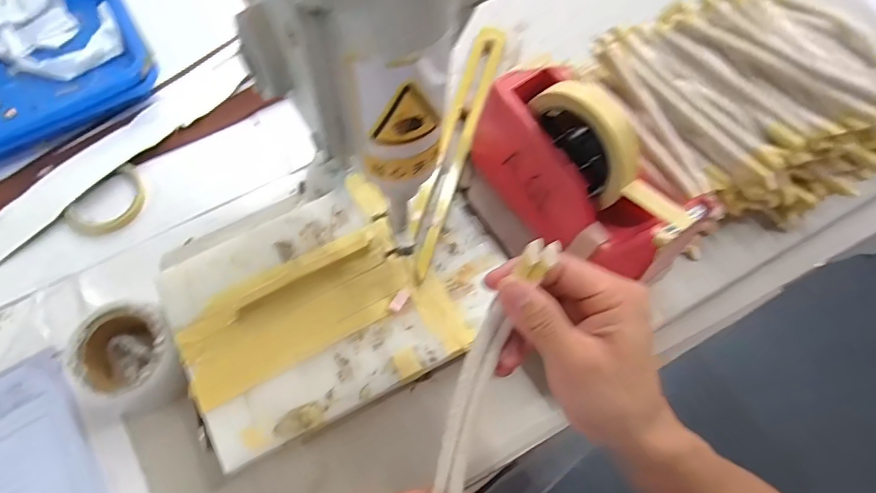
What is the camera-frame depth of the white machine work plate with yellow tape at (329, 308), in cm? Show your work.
Opposite edges: (186, 373), (482, 227)
True size across the line of sight ~ 30.1 cm
Size in pixels = sqrt((482 - 186)**2 + (373 - 227)**2) = 330 px
Focal length ~ 470 px
Distance from the camera = focal length * true size / size in pixels = 470 * 30.1 / 330 = 42.9 cm
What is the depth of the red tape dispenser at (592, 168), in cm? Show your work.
Opposite edges: (490, 88), (669, 267)
True size across the line of sight ~ 20.8 cm
Size in pixels = sqrt((669 - 490)**2 + (267 - 88)**2) = 253 px
Distance from the camera = focal length * true size / size in pixels = 470 * 20.8 / 253 = 38.6 cm
